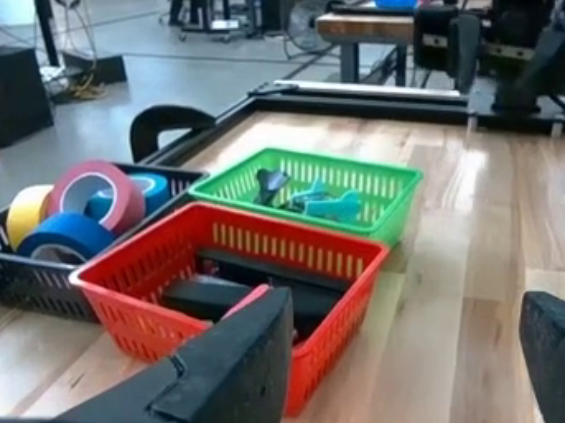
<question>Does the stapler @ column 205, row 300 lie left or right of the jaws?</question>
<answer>Left.</answer>
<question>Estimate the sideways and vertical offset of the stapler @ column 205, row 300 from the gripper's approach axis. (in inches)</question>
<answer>Left by 4.3 in, down by 3.8 in.</answer>
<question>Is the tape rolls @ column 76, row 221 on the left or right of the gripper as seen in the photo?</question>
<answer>Left.</answer>
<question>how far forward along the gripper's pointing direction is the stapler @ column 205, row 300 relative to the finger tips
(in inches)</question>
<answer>~7.9 in.</answer>
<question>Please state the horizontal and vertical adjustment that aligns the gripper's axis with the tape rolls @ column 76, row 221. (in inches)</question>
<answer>Left by 7.7 in, down by 2.2 in.</answer>
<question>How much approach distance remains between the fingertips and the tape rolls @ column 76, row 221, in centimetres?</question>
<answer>~22.9 cm.</answer>
